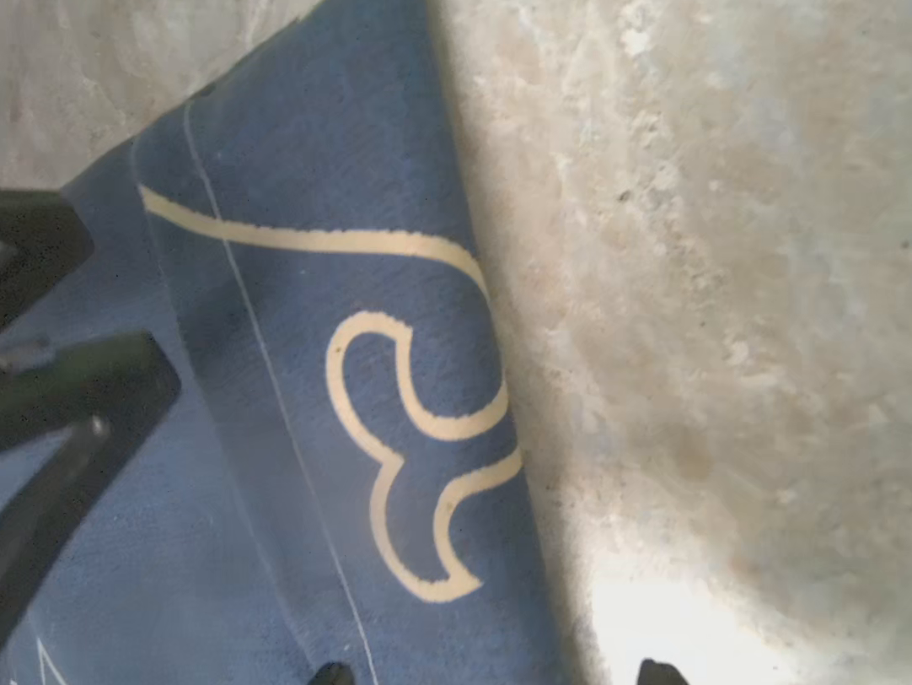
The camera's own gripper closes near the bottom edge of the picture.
Q: How far forward of the tool tip is the cloth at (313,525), along the tool axis? Reply in plain English.
A: It's 60 millimeters.
Q: How much left-right adjustment before the fingers are lined up with the cloth? Reply in plain English.
A: It's 53 millimeters to the left.
